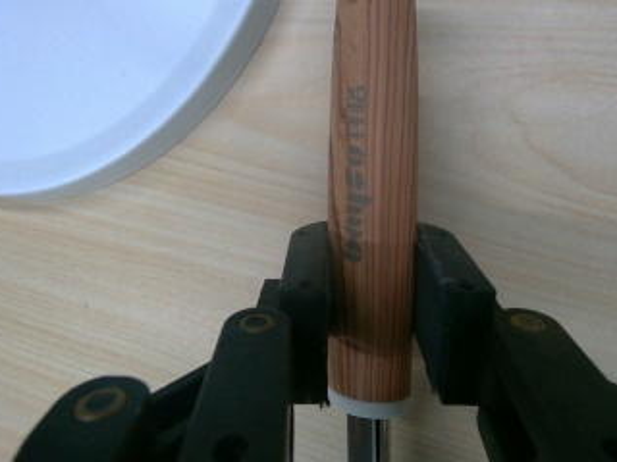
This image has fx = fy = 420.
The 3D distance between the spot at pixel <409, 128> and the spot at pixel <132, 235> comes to 11.0 cm.
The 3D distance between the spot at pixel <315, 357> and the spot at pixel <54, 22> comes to 15.0 cm.
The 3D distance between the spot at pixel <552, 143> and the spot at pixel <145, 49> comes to 12.8 cm.
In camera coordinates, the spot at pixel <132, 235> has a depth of 15.2 cm.
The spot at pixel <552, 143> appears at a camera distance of 11.3 cm.
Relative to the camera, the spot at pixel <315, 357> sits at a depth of 7.4 cm.
